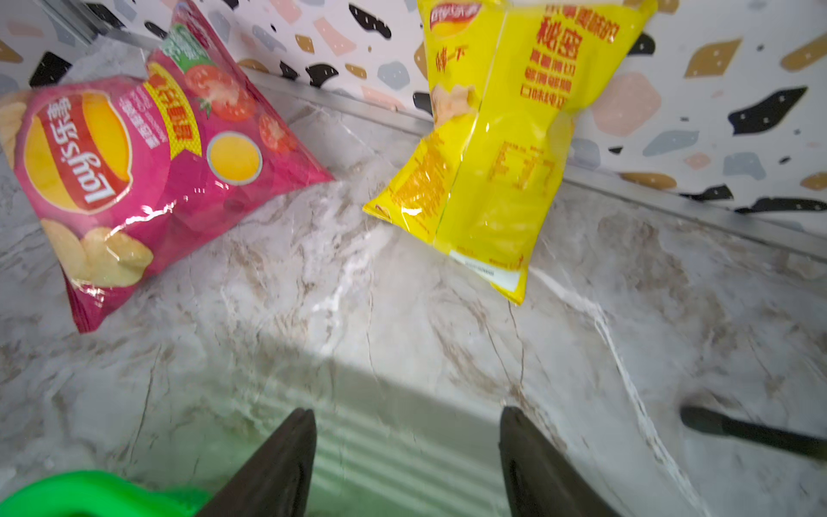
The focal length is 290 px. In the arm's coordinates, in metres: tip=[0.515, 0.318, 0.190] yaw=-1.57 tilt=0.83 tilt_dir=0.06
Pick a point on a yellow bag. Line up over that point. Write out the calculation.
Yellow bag: pixel (496, 147)
Going straight down, the gripper lands at: (421, 392)
Offset right in the image ≈ 0.057 m
Offset up in the image ≈ 0.155 m
Image right, in the arm's axes = (cos(yaw), sin(yaw)) = (cos(-1.57), sin(-1.57)) = (0.001, -1.000)
Image up, in the arm's axes = (-sin(yaw), cos(yaw)) = (1.000, 0.001)
Move = offset right * image right + offset up * image up = 0.057 * (0.001, -1.000) + 0.155 * (1.000, 0.001) = (0.155, -0.057) m
New position = tip + move = (0.515, 0.318) + (0.155, -0.057) = (0.670, 0.261) m
Distance to move = sqrt(0.155^2 + (-0.057)^2) = 0.165 m
Lined up before moving (within 0.02 m)? 0.165 >= 0.02, so no
